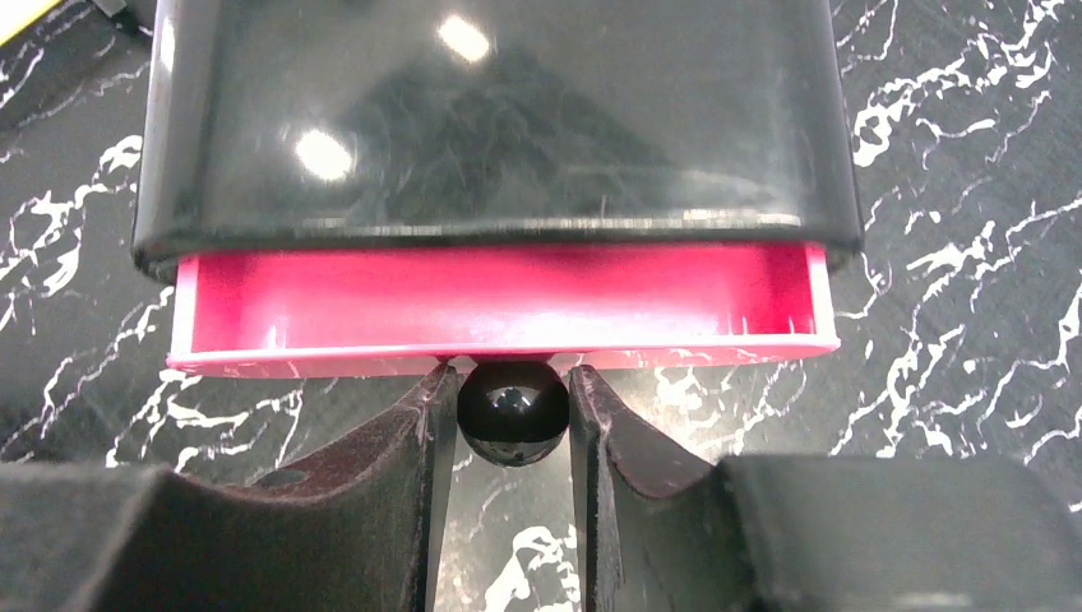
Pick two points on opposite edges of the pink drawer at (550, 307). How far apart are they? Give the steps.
Physical size: about 16.1 cm
Edges: (174, 317), (829, 301)
Size in pixels = sqrt((829 - 174)^2 + (317 - 301)^2) = 655 px
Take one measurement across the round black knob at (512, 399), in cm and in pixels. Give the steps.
Physical size: about 2.7 cm
Edges: (512, 361), (512, 466)
Size in pixels = 466 - 361 = 105 px
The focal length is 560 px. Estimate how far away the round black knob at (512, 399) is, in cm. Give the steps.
Distance from the camera = focal length * physical size / size in pixels = 560 * 2.7 / 105 = 14.4 cm
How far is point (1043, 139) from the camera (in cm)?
34.4
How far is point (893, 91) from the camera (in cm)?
34.6
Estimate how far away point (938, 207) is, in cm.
33.2
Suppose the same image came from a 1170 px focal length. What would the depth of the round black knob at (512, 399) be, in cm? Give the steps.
Distance from the camera = focal length * physical size / size in pixels = 1170 * 2.7 / 105 = 30.1 cm
